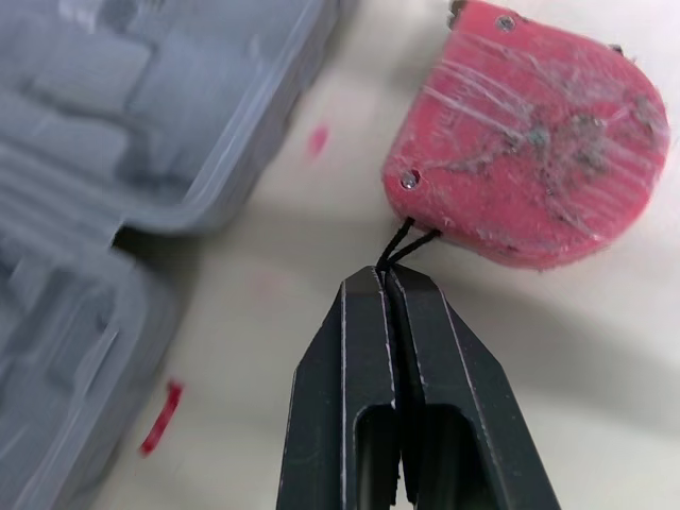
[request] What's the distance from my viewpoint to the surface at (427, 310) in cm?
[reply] ~7.4 cm
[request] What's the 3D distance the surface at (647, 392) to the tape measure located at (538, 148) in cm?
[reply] ~6.1 cm
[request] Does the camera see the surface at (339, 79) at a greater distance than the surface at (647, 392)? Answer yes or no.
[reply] Yes
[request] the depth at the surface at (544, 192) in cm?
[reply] ~8.8 cm
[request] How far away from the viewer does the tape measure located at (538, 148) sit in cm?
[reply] ~9.0 cm
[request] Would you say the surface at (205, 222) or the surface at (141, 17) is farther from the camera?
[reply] The surface at (141, 17)
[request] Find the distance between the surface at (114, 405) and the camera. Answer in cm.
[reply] ~9.8 cm
